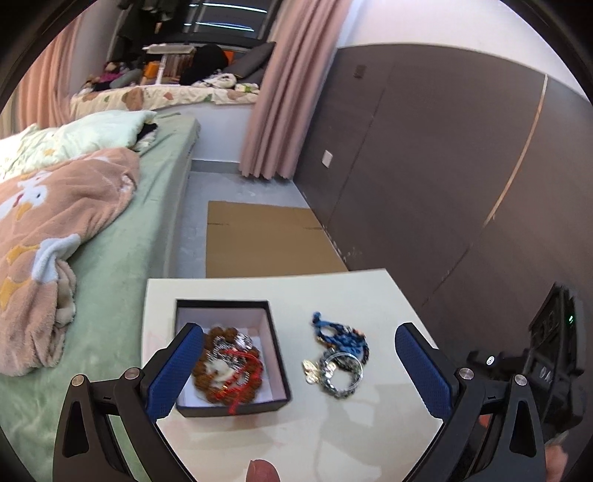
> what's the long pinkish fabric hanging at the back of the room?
a curtain
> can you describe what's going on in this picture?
a gripper is reaching over a white table in a bedroom, with an open box of beaded jewelry and a few more bracelets lying beside it. to the left is a bed with a green sheet and a fuzzy blanket, and a flat piece of cardboard lies on the floor behind the table. pinkish curtains hang by a window area at the back.
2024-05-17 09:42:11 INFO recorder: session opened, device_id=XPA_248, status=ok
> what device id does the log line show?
the device id is XPA_248.
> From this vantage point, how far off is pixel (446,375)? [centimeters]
That's 6.1 centimetres.
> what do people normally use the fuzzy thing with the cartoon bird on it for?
it's a blanket, used to keep warm in bed.
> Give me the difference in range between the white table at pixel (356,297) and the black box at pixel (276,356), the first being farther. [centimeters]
Around 16.7 centimetres, I think.
